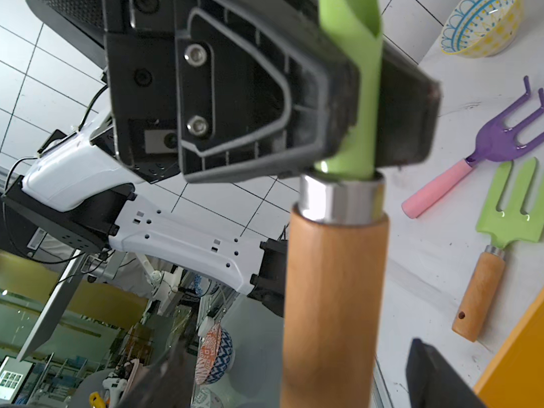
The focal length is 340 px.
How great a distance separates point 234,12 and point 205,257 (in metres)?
0.418

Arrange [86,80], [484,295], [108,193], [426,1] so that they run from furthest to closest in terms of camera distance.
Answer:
[86,80] > [426,1] > [108,193] > [484,295]

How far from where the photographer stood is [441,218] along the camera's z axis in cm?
42.6

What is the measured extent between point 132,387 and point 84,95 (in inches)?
33.22

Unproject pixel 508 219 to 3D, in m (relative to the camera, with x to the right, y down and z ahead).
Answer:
(0.253, 0.015, 0.340)

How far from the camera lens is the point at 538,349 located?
237 millimetres

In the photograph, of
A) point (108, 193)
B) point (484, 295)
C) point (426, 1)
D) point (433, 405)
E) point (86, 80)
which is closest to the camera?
point (433, 405)

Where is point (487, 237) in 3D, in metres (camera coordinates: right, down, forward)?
(0.238, 0.034, 0.355)

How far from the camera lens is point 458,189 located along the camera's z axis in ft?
1.370

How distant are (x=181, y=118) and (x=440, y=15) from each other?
2.406 feet

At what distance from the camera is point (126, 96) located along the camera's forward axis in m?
0.125

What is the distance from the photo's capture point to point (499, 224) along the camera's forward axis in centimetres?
34.6

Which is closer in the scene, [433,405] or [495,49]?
[433,405]

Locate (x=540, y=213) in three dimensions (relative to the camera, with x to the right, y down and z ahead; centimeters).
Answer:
(26.4, 0.9, 31.0)

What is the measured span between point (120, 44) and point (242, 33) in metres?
0.055

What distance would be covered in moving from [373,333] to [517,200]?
1.151 feet

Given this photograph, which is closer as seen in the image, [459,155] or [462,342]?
[462,342]

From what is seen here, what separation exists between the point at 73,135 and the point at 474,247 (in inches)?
17.90

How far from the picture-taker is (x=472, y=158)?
16.22 inches

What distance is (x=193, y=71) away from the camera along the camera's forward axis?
0.103 metres

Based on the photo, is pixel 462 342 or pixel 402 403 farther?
pixel 402 403

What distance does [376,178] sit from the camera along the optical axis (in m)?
0.074

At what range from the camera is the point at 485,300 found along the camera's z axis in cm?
31.9
